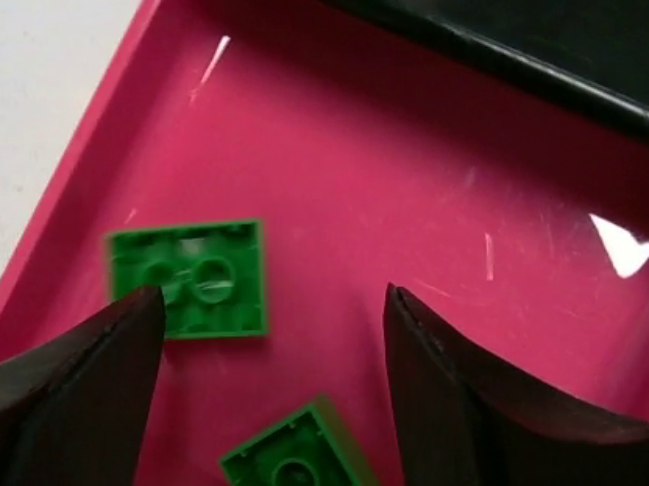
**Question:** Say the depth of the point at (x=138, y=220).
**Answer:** 19.3 cm

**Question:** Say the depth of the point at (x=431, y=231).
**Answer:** 18.0 cm

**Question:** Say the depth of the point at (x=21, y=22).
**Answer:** 35.7 cm

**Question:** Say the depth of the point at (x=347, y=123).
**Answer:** 18.5 cm

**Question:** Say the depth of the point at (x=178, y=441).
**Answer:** 18.7 cm

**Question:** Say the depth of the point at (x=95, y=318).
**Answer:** 11.8 cm

